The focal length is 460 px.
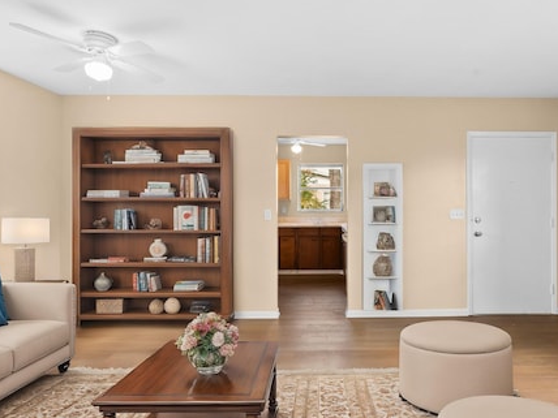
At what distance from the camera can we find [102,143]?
5589 mm

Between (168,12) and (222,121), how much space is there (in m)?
2.22

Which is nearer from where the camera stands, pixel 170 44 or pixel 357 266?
pixel 170 44

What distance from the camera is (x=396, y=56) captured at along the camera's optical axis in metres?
3.88

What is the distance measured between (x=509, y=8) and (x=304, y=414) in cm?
293

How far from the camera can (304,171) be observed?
9001 mm

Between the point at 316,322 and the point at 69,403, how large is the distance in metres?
2.64

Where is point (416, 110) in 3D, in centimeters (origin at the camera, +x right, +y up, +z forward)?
(161, 116, 525)

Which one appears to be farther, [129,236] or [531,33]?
[129,236]

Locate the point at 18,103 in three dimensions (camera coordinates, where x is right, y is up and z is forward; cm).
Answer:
(-256, 105, 484)

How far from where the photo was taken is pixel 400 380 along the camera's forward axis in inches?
114

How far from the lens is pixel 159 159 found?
5268 millimetres

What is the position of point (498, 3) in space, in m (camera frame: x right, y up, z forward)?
(1.42, 1.33, 2.86)

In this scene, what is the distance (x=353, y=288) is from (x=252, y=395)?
341 cm

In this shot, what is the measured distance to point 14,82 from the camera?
15.7 feet

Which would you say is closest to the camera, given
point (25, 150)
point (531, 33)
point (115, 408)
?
point (115, 408)

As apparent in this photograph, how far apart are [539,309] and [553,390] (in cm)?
245

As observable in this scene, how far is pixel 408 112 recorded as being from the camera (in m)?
5.26

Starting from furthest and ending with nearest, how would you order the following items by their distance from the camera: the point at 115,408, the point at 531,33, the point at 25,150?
the point at 25,150
the point at 531,33
the point at 115,408

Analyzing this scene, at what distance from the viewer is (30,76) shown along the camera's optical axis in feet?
15.6

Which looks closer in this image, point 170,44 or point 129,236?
point 170,44

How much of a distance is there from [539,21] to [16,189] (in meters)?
4.86

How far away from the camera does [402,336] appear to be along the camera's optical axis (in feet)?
9.44
